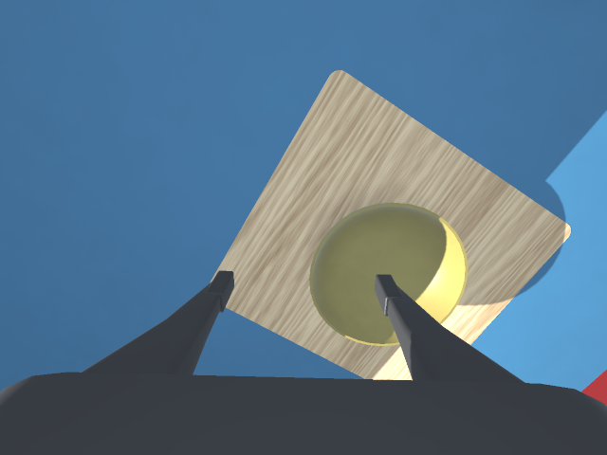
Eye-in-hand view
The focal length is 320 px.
Operator: Straight-line distance, the bowl at pixel (391, 250) to the spot at pixel (419, 233), in metres?
Robot: 0.042 metres
Operator: Straight-line distance, the spot at pixel (1, 159) to the spot at pixel (270, 208), in metres?
Robot: 0.324 metres
Operator: Straight-line distance, the spot at pixel (188, 52) to the spot at pixel (11, 328), in metres?
Robot: 0.450 metres
